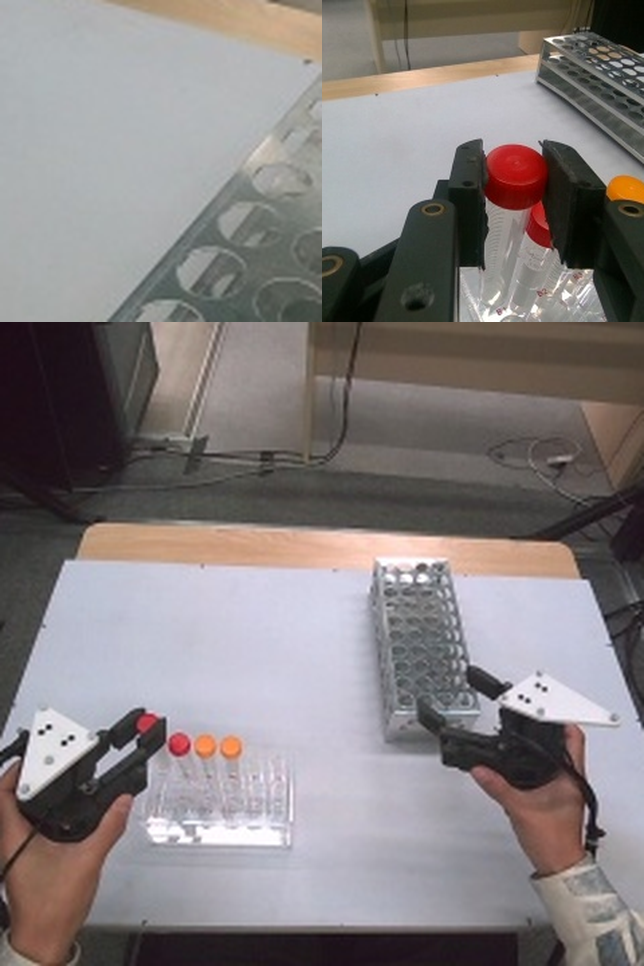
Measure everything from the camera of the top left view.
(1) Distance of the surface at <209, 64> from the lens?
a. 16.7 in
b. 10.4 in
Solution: a. 16.7 in
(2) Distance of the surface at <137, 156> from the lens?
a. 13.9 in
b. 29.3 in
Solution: a. 13.9 in
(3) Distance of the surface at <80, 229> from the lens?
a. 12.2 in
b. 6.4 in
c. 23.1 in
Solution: a. 12.2 in
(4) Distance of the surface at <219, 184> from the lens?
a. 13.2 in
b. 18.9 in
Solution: a. 13.2 in
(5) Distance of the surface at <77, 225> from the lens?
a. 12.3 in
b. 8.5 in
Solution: a. 12.3 in
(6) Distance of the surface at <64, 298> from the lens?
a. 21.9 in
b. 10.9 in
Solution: b. 10.9 in
